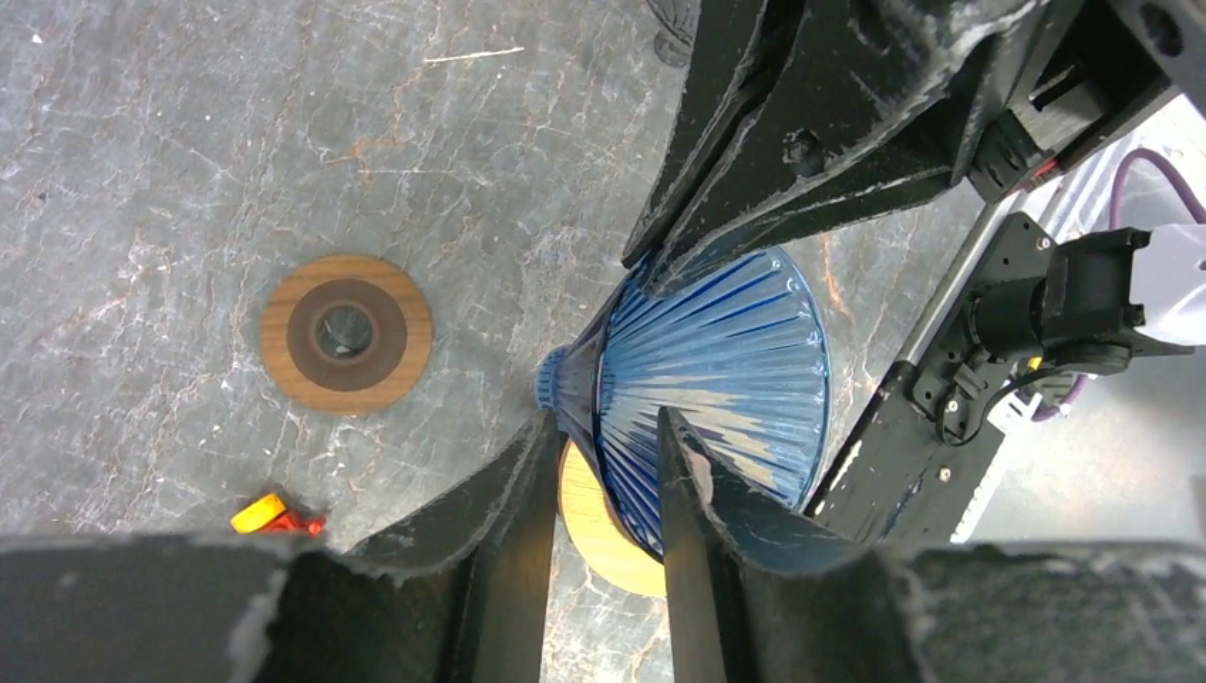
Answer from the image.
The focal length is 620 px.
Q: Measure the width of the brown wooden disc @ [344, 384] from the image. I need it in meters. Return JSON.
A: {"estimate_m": 0.099}
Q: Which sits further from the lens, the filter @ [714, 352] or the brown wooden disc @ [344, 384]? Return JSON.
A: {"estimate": "brown wooden disc"}
